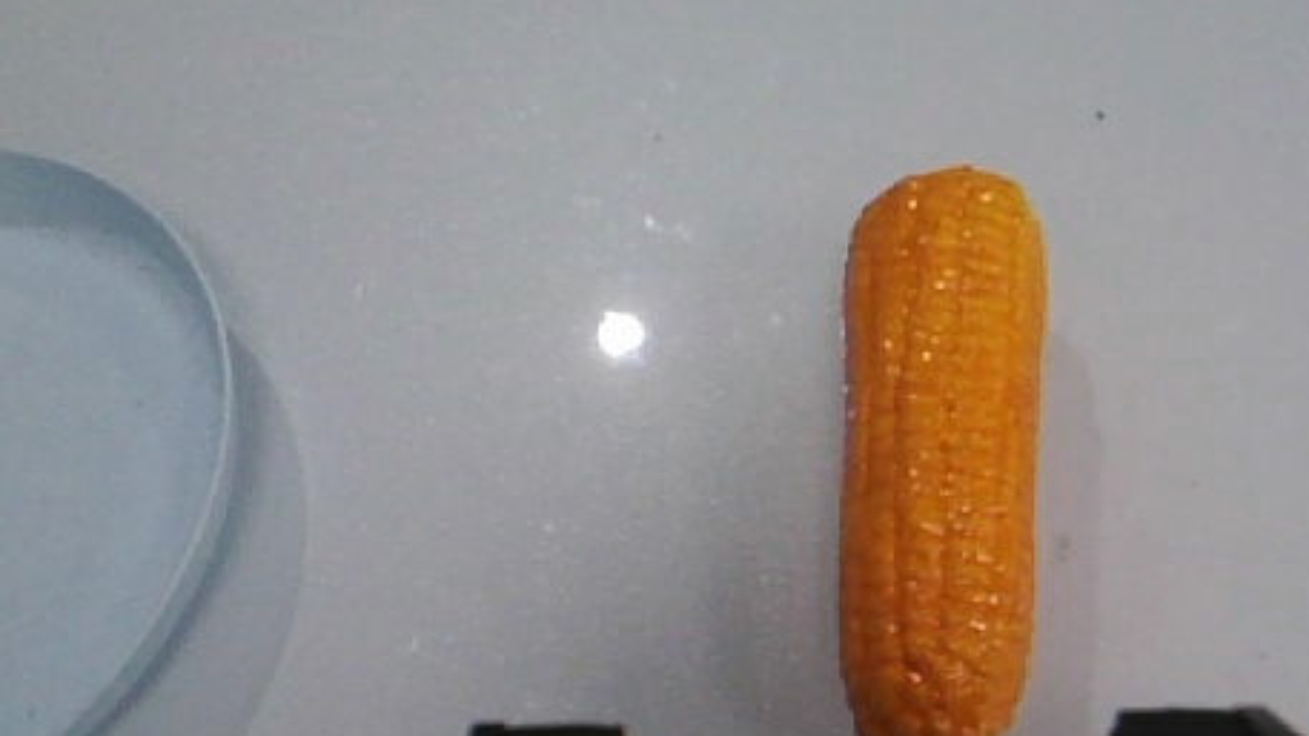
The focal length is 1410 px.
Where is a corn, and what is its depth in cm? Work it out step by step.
Position in the image: (946, 259)
Edges: (844, 484), (1033, 488)
Size in the image = √((1033 − 844)² + (488 − 484)²) = 189 px
Physical size ≈ 3.6 cm
Depth = focal length × physical size / size in the image = 1410 × 3.6 / 189 = 26.9 cm
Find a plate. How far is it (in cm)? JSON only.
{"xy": [81, 356], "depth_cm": 35.0}
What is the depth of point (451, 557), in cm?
31.9
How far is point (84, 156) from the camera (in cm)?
37.8
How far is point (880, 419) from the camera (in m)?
0.27
